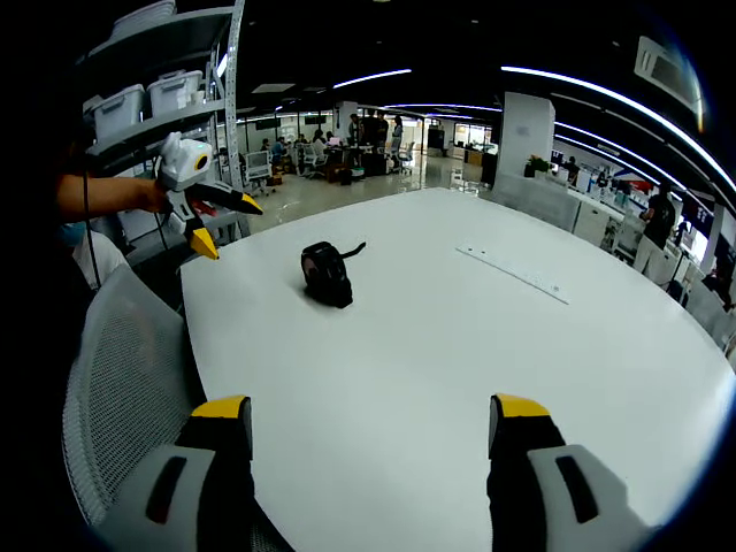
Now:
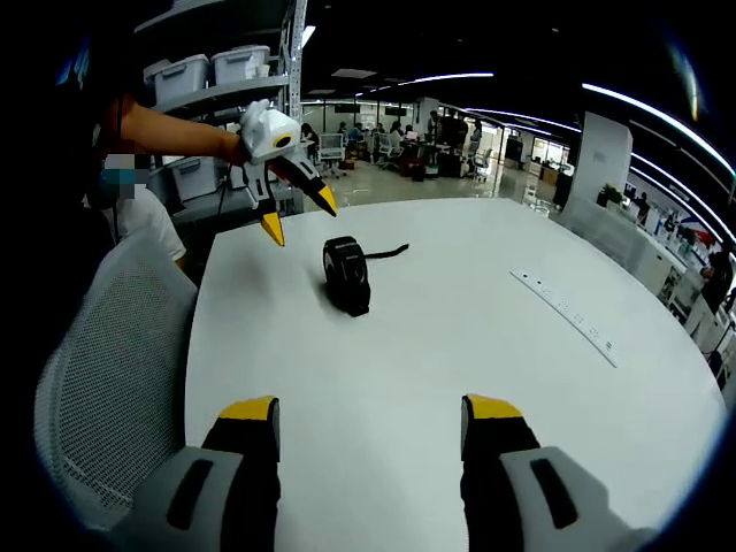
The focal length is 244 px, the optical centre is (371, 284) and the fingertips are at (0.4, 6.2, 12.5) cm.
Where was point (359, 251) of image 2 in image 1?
[336, 252]
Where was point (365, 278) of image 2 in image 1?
[344, 275]
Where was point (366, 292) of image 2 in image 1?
[347, 286]
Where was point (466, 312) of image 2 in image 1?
[430, 287]
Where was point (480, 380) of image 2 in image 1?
[458, 350]
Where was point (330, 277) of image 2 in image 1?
[311, 280]
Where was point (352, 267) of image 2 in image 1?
[335, 266]
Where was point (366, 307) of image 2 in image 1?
[350, 299]
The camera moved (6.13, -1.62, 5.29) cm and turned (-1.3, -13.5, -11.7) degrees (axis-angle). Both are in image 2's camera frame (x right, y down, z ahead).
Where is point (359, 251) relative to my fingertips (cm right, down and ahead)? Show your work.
Same point in image 1: (336, 252)
Lens distortion: small
Corrected for the turn = (336, 252) rotated by (1.3, 13.5, 11.7) degrees = (401, 246)
Shift in x = 401 - 359 = 42 px
Pixels from centre = 401 - 371 = 30 px
Depth = (focal length * move right - pixels from centre * move ahead) / shift = (244 * 6.13 - 30 * 5.29) / 42 = (1495.72 - 158.7) / 42 = 1337.02 / 42 = 31.8 cm
Right of the camera: about -1.7 cm
Down from the camera: about -4.4 cm
Offset = (right, down, depth) - fingertips = (-1.7, -4.4, 31.8) - (0.4, 6.2, 12.5) = (-2.1, -10.6, 19.3) cm
Would closing now pinch that exact spot? no
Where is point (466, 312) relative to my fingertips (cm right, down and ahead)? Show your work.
Same point in image 1: (430, 287)
Lens distortion: too large to triangulate
Depth by eye: about 34.2 cm
Right of the camera: about 14.1 cm
Down from the camera: about 4.1 cm
Offset = (right, down, depth) - fingertips = (14.1, 4.1, 34.2) - (0.4, 6.2, 12.5) = (13.7, -2.1, 21.7) cm
Would closing now pinch that exact spot? no
